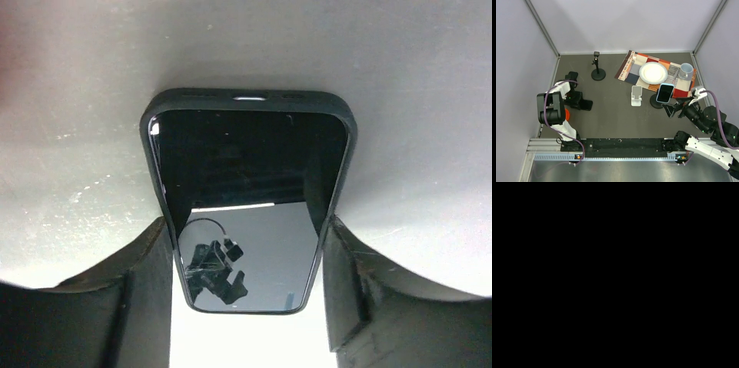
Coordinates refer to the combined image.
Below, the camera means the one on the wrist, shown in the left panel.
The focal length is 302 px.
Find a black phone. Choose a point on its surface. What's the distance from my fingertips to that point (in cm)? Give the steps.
Where the fingertips would meet: pixel (251, 223), depth ≈ 14.9 cm
Black phone: pixel (246, 153), depth ≈ 11.0 cm
Ahead = object depth − fingertip depth = 11.0 − 14.9 = -3.9 cm
Right of the fingertips ≈ -0.2 cm
Down from the fingertips ≈ -3.0 cm
Distance = √(ahead² + right² + down²) = √((-3.9)² + (-0.2)² + (-3.0)²) = 4.9 cm
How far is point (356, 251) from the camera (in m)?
0.097
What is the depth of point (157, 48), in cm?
9.3
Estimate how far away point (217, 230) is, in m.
0.139
